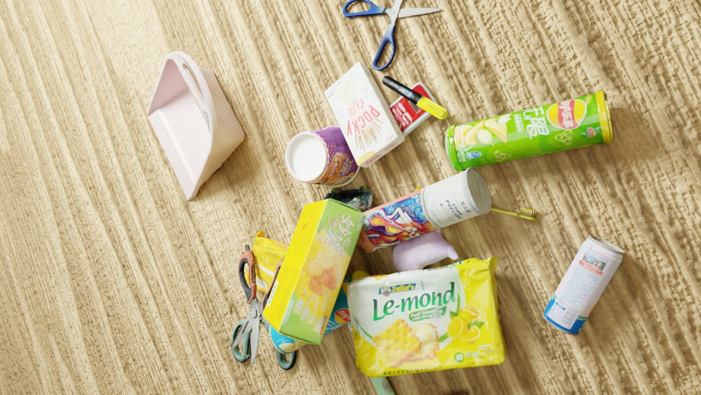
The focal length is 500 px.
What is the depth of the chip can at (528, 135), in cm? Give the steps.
Edge pixels: (445, 147), (610, 115)
Real size parallel to the image plane ≈ 23.8 cm
Size in the image = √((610 - 445)² + (147 - 115)²) = 168 px
Depth = focal length · real size / size in the image = 500 · 23.8 / 168 = 70.8 cm
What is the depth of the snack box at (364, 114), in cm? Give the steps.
Edge pixels: (342, 75), (383, 155)
Real size parallel to the image plane ≈ 14.9 cm
Size in the image = √((383 - 342)² + (155 - 75)²) = 90 px
Depth = focal length · real size / size in the image = 500 · 14.9 / 90 = 82.8 cm
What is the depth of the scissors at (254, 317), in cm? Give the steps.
Edge pixels: (248, 245), (237, 360)
Real size parallel to the image plane ≈ 21.1 cm
Size in the image = √((248 - 237)² + (360 - 245)²) = 116 px
Depth = focal length · real size / size in the image = 500 · 21.1 / 116 = 90.9 cm
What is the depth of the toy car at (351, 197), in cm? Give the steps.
Edge pixels: (328, 192), (371, 206)
Real size parallel to the image plane ≈ 7.7 cm
Size in the image = √((371 - 328)² + (206 - 192)²) = 45 px
Depth = focal length · real size / size in the image = 500 · 7.7 / 45 = 85.6 cm
